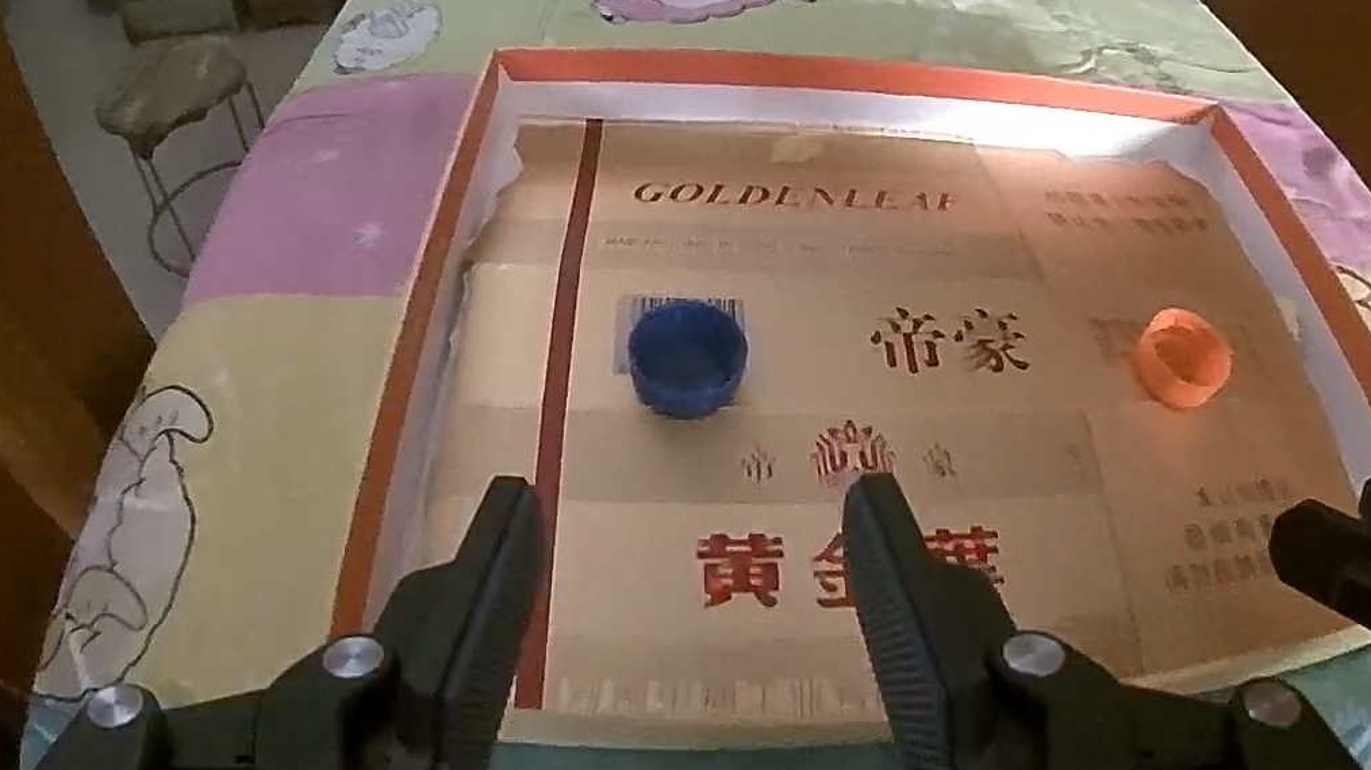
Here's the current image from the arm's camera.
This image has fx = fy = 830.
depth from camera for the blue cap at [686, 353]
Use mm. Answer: 214 mm
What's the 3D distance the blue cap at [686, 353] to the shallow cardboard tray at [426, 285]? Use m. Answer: 0.07 m
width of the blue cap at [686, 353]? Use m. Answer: 0.03 m
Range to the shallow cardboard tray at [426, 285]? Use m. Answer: 0.21 m
